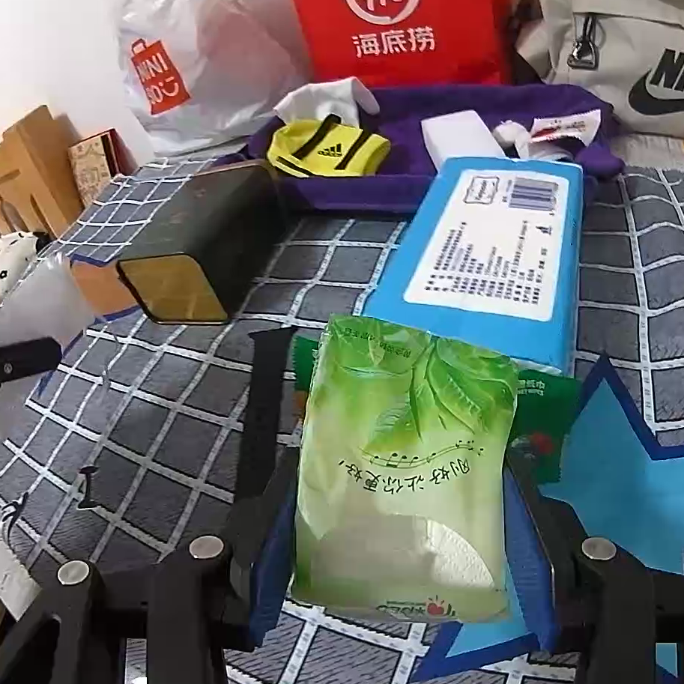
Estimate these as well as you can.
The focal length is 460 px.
Given the white plastic bag at pixel (204, 73) and the big blue tissue pack at pixel (482, 270), the farther one from the lens is the white plastic bag.
Given the light green tissue pack at pixel (407, 412) and the purple cloth at pixel (403, 178), the farther one from the lens is the purple cloth.
The light green tissue pack at pixel (407, 412) measures 4.7cm across.
